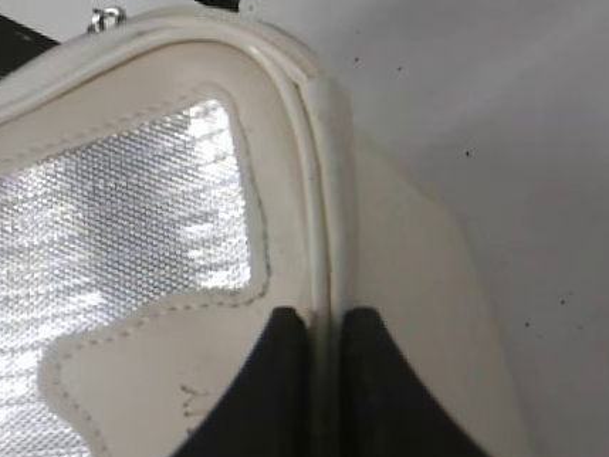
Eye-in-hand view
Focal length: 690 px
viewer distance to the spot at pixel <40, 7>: 0.385 m.
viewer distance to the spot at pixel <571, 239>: 0.228 m.
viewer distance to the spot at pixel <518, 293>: 0.234 m.
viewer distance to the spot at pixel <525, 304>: 0.233 m.
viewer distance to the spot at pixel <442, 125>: 0.256 m.
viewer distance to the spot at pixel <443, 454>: 0.076 m.
